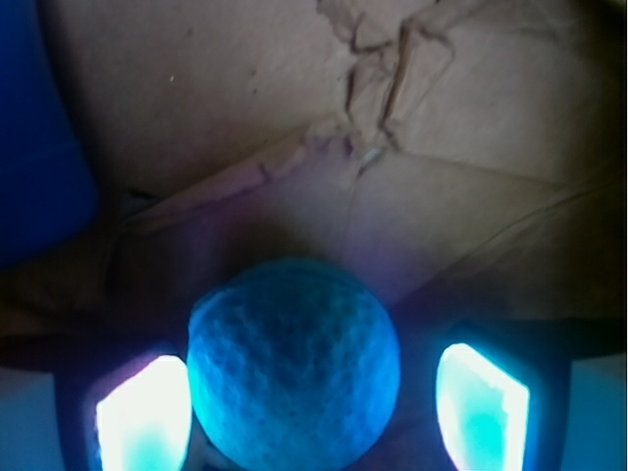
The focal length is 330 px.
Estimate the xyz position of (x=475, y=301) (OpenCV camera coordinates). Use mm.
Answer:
(46, 16, 83)

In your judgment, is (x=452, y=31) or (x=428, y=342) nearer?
(x=452, y=31)

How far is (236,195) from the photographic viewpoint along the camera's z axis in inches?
2.74

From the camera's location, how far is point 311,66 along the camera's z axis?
0.200ft

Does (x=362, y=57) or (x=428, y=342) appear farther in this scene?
(x=428, y=342)

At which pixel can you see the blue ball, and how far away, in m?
(292,363), 0.064 m

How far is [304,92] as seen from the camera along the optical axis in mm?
63

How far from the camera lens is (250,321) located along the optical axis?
0.212 feet

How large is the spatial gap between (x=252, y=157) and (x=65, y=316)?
0.062 metres

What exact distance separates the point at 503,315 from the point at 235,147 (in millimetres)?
81

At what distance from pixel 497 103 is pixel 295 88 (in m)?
0.044

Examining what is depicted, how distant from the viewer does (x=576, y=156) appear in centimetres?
7.1

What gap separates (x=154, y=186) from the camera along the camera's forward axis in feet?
0.223

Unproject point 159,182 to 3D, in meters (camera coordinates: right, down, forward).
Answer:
(-0.029, -0.012, 0.068)

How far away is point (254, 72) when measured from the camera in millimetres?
60

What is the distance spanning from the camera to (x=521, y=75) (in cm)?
6.5

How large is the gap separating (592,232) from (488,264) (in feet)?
0.093
